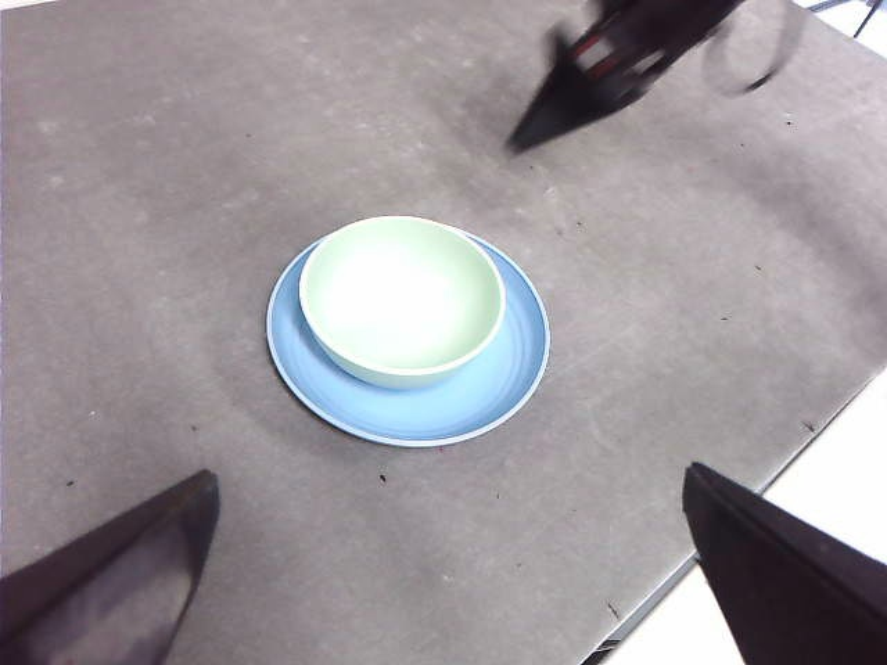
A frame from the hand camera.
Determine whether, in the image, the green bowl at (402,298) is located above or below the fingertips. Above.
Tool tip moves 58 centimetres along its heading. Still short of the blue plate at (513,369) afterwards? No.
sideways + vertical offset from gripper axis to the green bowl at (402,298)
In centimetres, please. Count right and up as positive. -4.0, -7.1
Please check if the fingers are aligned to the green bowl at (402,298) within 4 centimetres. No.
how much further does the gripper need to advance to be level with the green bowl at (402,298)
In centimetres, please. 35.2
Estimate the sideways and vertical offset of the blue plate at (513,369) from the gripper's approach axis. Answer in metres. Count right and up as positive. +0.042, -0.112
